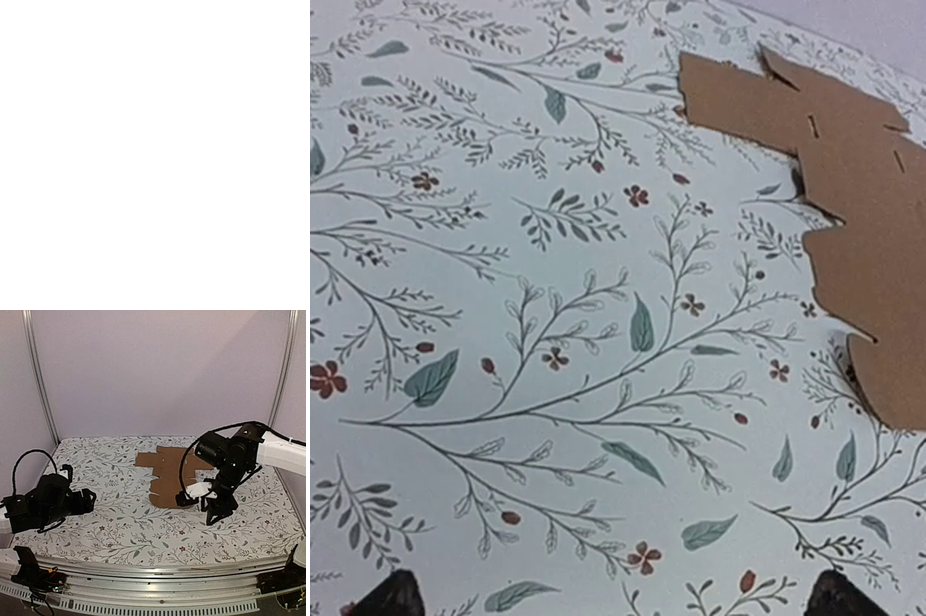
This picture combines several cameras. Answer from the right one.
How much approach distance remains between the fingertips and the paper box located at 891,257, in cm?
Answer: ~31.2 cm
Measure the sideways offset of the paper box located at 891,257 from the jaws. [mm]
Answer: 215 mm right
